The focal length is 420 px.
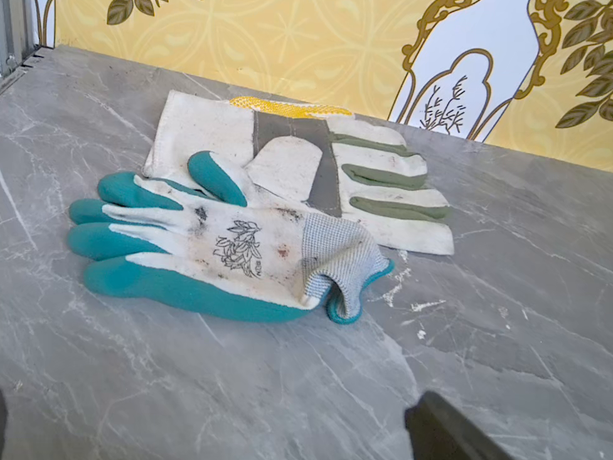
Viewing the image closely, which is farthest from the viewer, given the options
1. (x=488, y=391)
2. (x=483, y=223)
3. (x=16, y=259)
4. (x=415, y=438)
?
(x=483, y=223)

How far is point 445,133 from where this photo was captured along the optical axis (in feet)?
1.904

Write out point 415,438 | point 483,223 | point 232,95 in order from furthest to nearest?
point 232,95, point 483,223, point 415,438

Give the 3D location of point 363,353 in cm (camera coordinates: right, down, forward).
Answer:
(3.0, 6.7, 27.6)

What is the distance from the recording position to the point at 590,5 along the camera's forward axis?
0.507m

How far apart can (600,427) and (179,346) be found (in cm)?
24.1

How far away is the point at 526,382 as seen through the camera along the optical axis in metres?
0.306

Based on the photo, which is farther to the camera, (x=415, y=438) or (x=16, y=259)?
(x=16, y=259)

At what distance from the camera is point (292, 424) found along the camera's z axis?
229 millimetres

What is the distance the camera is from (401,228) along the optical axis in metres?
0.368

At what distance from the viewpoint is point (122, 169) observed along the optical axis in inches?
12.47

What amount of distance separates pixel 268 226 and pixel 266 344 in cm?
7.8

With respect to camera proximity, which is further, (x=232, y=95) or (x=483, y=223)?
(x=232, y=95)

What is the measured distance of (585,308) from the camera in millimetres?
379

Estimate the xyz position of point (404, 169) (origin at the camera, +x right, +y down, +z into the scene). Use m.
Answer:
(0.085, -0.055, 0.420)

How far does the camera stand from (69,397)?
7.60 inches

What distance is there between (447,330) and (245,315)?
0.138 meters

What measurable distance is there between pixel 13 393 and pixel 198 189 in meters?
0.176

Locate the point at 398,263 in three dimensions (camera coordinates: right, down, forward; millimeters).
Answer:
(64, 21, 347)

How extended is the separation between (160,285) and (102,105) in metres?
0.227

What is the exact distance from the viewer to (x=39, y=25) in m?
0.429

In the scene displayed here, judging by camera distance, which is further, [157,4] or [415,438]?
[157,4]

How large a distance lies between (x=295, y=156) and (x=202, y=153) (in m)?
0.091
